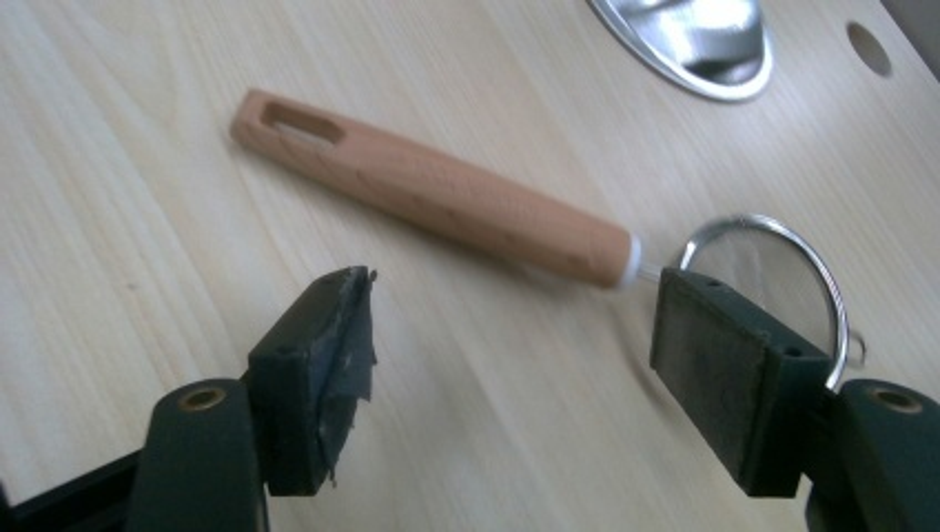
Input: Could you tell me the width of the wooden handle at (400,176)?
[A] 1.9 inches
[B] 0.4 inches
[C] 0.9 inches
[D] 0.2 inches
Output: C
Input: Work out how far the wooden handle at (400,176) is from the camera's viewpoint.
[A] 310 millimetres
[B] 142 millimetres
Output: B
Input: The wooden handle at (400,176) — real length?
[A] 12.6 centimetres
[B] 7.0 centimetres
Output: A
